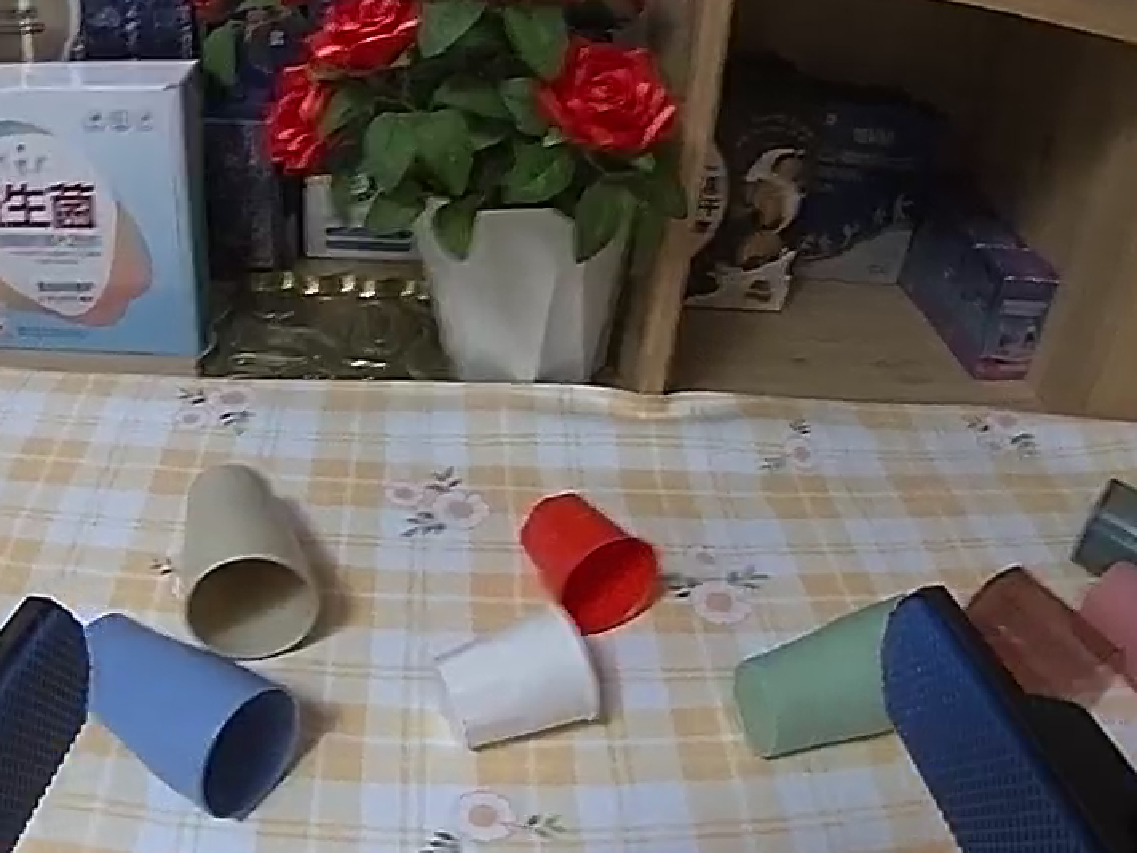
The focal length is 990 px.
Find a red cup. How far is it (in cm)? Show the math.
Location: (596, 571)
Edge pixels: (543, 501), (637, 614)
Apparent span = √((637 - 543)² + (614 - 501)²) = 147 px
Real span ≈ 8.7 cm
Distance = focal length · real span / apparent span = 990 · 8.7 / 147 = 58.6 cm
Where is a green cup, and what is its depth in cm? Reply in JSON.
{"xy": [808, 694], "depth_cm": 44.4}
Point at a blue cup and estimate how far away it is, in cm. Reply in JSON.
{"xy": [197, 716], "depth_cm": 39.0}
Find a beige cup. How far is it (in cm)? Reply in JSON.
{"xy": [249, 579], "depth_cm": 52.3}
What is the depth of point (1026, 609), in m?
0.48
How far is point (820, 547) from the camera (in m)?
0.61
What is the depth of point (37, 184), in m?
0.72
